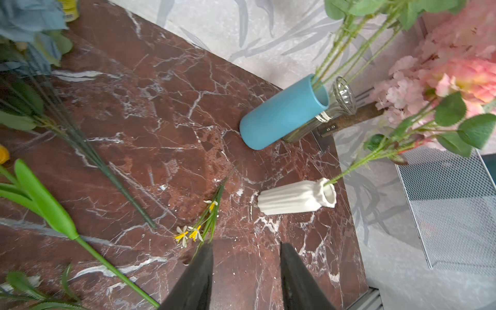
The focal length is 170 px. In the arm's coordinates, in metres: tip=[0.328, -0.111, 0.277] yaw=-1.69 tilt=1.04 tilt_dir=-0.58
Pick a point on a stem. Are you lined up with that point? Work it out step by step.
Stem: pixel (78, 239)
Where the gripper would land, going straight down: (151, 241)
Offset right in the image ≈ -0.092 m
Offset up in the image ≈ 0.004 m
Image right, in the arm's axes = (cos(yaw), sin(yaw)) = (cos(-1.69), sin(-1.69)) = (-0.119, -0.993)
Image up, in the arm's axes = (-sin(yaw), cos(yaw)) = (0.993, -0.119)
Move = offset right × image right + offset up × image up = -0.092 × (-0.119, -0.993) + 0.004 × (0.993, -0.119) = (0.015, 0.091) m
Target = tip + move = (0.328, -0.111) + (0.015, 0.091) = (0.343, -0.020) m
Length of the move = √(0.015² + 0.091²) = 0.092 m
Lined up (within 0.02 m)? 0.092 ≥ 0.02, so no
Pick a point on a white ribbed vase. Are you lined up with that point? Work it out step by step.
White ribbed vase: pixel (302, 196)
Where the gripper would land, going straight down: (151, 241)
Offset right in the image ≈ 0.232 m
Offset up in the image ≈ 0.074 m
Image right, in the arm's axes = (cos(yaw), sin(yaw)) = (cos(-1.69), sin(-1.69)) = (-0.119, -0.993)
Image up, in the arm's axes = (-sin(yaw), cos(yaw)) = (0.993, -0.119)
Move = offset right × image right + offset up × image up = 0.232 × (-0.119, -0.993) + 0.074 × (0.993, -0.119) = (0.046, -0.239) m
Target = tip + move = (0.328, -0.111) + (0.046, -0.239) = (0.374, -0.350) m
Length of the move = √(0.046² + (-0.239)²) = 0.243 m
Lined up (within 0.02 m)? 0.243 ≥ 0.02, so no
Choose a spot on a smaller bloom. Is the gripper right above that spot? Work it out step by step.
Smaller bloom: pixel (183, 231)
Where the gripper would land, going straight down: (151, 241)
Offset right in the image ≈ 0.045 m
Offset up in the image ≈ 0.014 m
Image right, in the arm's axes = (cos(yaw), sin(yaw)) = (cos(-1.69), sin(-1.69)) = (-0.119, -0.993)
Image up, in the arm's axes = (-sin(yaw), cos(yaw)) = (0.993, -0.119)
Move = offset right × image right + offset up × image up = 0.045 × (-0.119, -0.993) + 0.014 × (0.993, -0.119) = (0.009, -0.046) m
Target = tip + move = (0.328, -0.111) + (0.009, -0.046) = (0.337, -0.157) m
Length of the move = √(0.009² + (-0.046)²) = 0.047 m
Lined up (within 0.02 m)? 0.047 ≥ 0.02, so no
